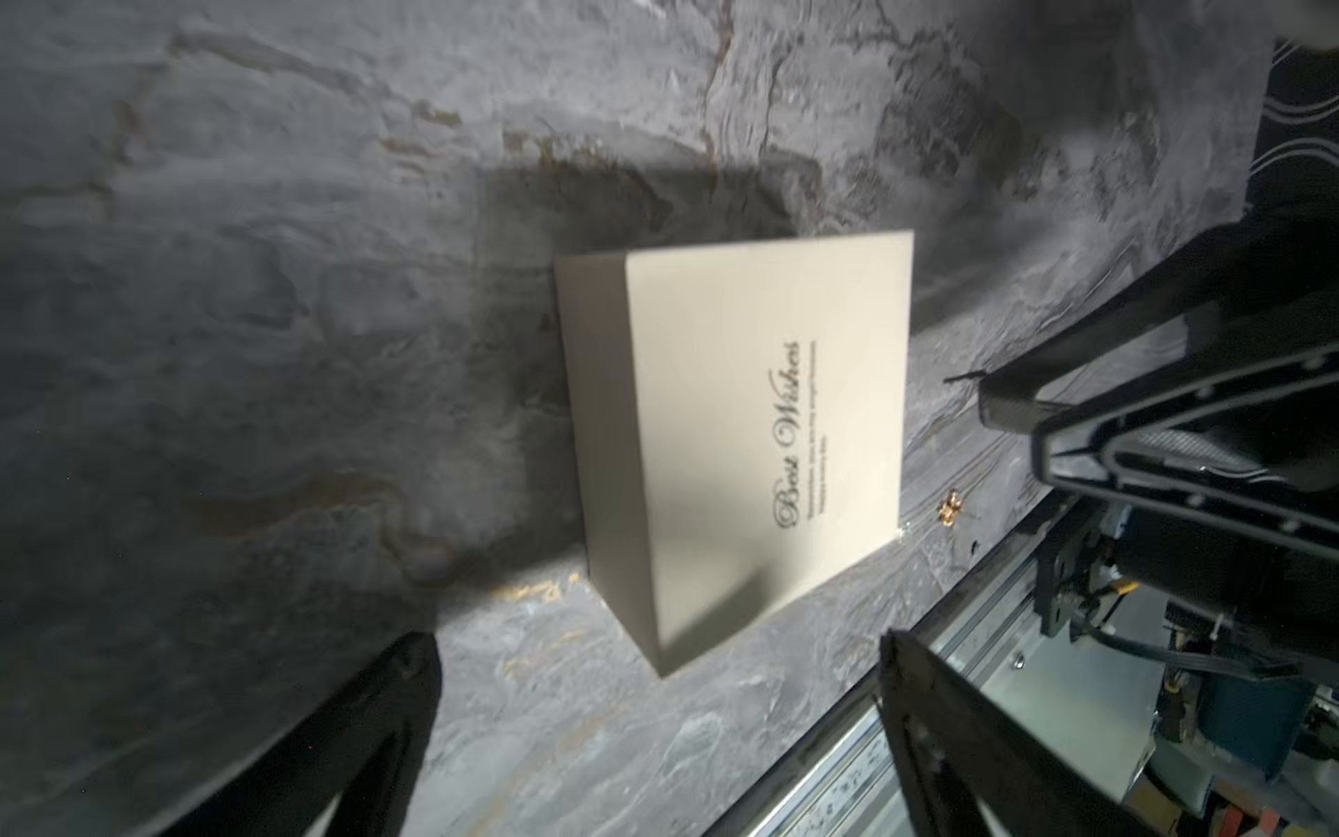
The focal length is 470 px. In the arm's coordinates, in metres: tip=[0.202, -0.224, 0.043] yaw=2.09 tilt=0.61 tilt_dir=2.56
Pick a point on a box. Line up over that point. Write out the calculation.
Box: at (776, 440)
Going straight down, the gripper lands at: (660, 661)
Offset right in the image ≈ 0.028 m
Offset up in the image ≈ 0.041 m
Image right, in the arm's axes = (cos(yaw), sin(yaw)) = (cos(2.09), sin(2.09)) = (-0.496, 0.868)
Image up, in the arm's axes = (-sin(yaw), cos(yaw)) = (-0.868, -0.496)
Move = offset right · image right + offset up · image up = 0.028 · (-0.496, 0.868) + 0.041 · (-0.868, -0.496) = (-0.049, 0.004) m
Target = tip + move = (0.202, -0.224) + (-0.049, 0.004) = (0.153, -0.220) m
Distance to move = √((-0.049)² + 0.004²) = 0.049 m
Lined up already (within 0.02 m)? 0.049 ≥ 0.02, so no
